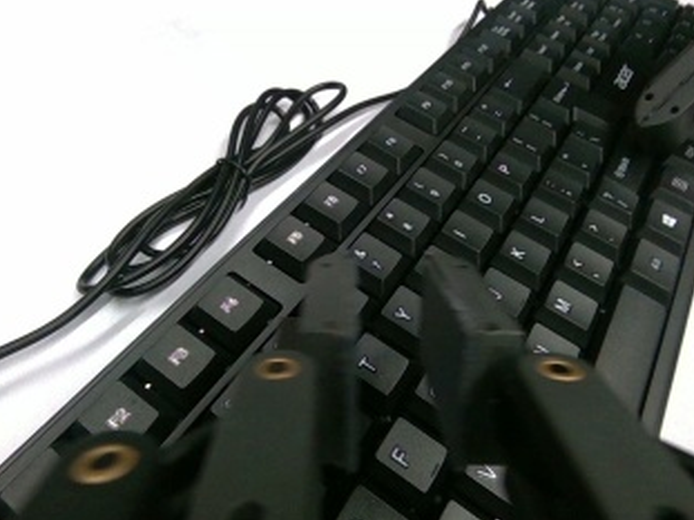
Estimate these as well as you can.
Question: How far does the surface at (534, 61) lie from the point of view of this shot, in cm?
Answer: 22.7 cm

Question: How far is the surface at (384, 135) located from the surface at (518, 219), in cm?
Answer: 5.7 cm

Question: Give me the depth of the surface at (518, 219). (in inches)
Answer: 6.5 in

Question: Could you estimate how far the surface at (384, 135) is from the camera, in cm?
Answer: 18.1 cm

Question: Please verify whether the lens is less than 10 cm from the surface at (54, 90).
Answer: No

